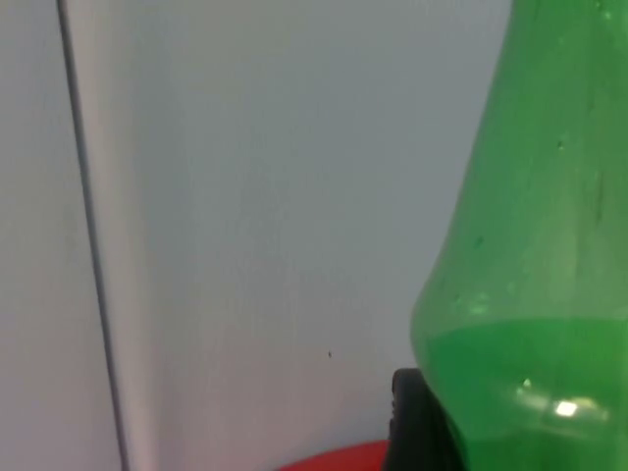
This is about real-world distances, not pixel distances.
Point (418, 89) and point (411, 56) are 1.5cm apart.
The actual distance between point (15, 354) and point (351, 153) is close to 14.8cm.
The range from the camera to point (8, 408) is 20.4cm.
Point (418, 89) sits 27.1cm from the camera.
